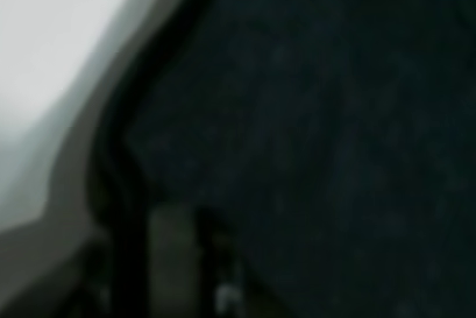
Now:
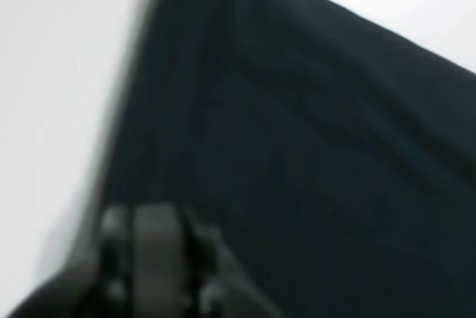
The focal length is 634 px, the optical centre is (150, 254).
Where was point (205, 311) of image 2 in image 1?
on the gripper
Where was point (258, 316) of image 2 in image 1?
on the gripper
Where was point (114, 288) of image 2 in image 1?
on the gripper
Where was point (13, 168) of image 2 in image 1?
out of view
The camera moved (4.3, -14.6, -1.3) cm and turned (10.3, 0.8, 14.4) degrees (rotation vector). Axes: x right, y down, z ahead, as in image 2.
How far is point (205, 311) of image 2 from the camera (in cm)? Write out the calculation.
Same point in image 1: it moves with the camera, so can't triangulate
Depth by eye: about 9.7 cm
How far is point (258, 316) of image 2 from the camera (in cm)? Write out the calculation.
Same point in image 1: it moves with the camera, so can't triangulate
Depth by eye: about 9.2 cm
